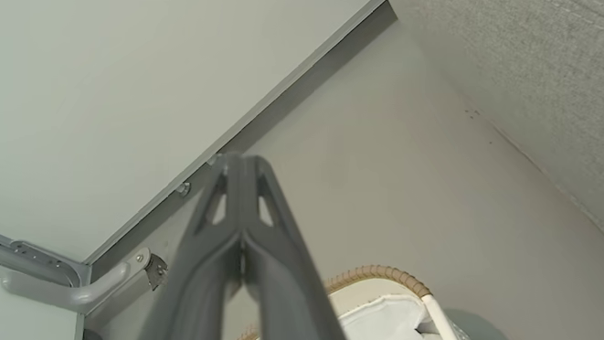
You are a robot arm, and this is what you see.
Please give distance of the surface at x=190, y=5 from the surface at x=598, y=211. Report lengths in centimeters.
60.0 centimeters
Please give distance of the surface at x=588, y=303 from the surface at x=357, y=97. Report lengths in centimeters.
45.7 centimeters
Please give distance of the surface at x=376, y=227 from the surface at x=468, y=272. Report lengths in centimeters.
14.0 centimeters
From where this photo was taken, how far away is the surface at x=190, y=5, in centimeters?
68.6 centimeters
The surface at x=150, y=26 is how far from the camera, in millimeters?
690 millimeters
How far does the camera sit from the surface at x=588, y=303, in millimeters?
459 millimeters
